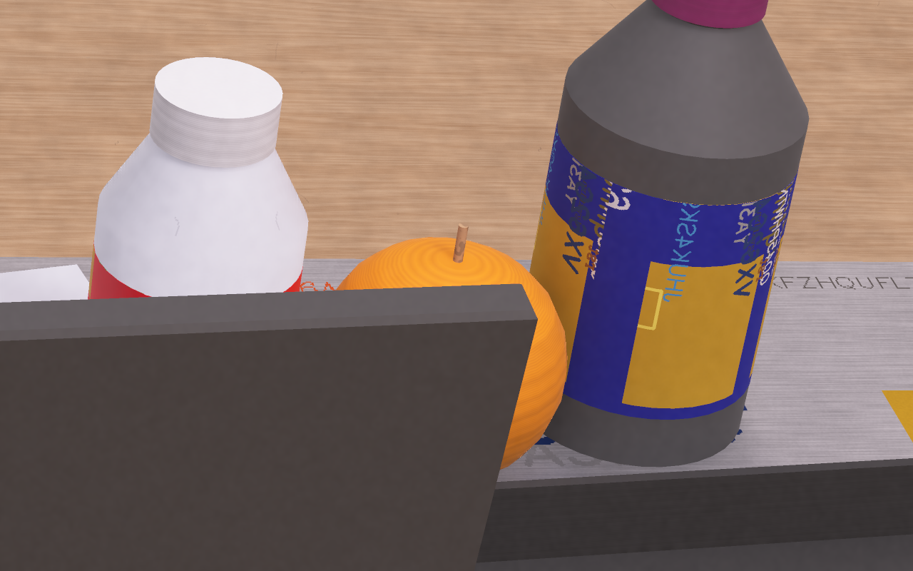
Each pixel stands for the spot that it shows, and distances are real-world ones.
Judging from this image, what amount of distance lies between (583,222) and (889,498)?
10.5 cm

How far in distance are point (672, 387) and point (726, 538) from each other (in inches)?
1.75

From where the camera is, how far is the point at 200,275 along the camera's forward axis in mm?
763

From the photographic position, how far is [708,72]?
812 mm

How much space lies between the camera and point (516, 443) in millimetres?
817

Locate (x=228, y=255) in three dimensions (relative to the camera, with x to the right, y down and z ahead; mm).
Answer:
(-53, -7, 763)

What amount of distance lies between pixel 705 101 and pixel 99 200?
0.152m

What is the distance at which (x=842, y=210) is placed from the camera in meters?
2.963

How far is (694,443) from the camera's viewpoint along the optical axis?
859 millimetres

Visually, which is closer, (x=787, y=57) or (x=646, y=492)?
(x=646, y=492)

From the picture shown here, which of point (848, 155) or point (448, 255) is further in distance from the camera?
point (848, 155)

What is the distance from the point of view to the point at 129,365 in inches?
17.95

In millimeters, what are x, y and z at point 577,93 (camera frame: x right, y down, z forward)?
(30, -48, 827)

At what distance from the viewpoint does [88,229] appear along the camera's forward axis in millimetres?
2741

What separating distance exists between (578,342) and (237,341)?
1.285 feet

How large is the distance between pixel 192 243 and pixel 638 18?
0.136 m

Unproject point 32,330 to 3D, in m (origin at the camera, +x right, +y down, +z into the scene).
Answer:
(-0.058, 0.006, 0.448)

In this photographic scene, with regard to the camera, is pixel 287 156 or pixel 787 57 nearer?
pixel 287 156

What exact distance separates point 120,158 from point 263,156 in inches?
82.75

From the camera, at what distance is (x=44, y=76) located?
296.1 cm

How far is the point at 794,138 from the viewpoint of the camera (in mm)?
825

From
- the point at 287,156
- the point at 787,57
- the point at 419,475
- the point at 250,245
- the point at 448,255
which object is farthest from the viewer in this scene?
the point at 787,57

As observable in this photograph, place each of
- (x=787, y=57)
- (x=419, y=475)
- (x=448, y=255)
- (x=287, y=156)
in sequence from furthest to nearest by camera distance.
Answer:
(x=787, y=57), (x=287, y=156), (x=448, y=255), (x=419, y=475)
